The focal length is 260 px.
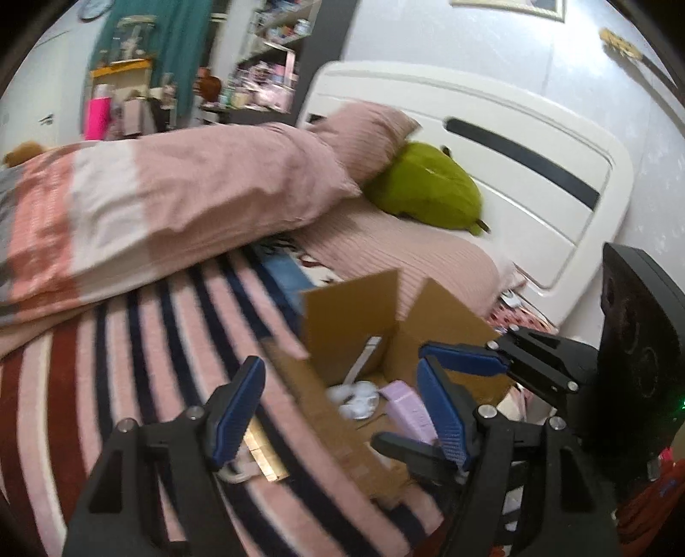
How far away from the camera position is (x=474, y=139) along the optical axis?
624 mm

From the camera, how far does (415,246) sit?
21.56 inches

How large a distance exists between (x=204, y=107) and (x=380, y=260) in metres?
2.139

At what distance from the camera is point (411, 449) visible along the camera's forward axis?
0.113m

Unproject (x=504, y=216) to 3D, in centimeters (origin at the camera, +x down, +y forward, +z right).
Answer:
(-20.5, 61.4, 45.7)

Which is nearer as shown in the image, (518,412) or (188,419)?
(188,419)

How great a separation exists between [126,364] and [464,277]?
60.2cm

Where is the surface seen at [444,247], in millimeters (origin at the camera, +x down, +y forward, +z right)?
(-95, 549, 230)

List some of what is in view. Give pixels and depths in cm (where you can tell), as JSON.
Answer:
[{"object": "green plush", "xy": [428, 189], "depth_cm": 59.6}, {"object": "white headboard", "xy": [492, 142], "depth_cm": 58.2}, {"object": "open cardboard box", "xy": [343, 326], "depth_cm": 27.1}, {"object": "striped blanket", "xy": [107, 364]}, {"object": "pale purple box", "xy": [409, 407], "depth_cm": 30.6}]

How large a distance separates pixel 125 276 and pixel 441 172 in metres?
0.737

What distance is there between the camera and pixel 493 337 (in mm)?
236

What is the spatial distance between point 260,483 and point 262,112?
1.499 m

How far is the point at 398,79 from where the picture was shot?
757mm

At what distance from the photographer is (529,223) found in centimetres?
55.9

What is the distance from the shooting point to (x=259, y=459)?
0.233 m

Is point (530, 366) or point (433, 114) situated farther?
point (433, 114)

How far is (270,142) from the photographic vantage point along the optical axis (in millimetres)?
476
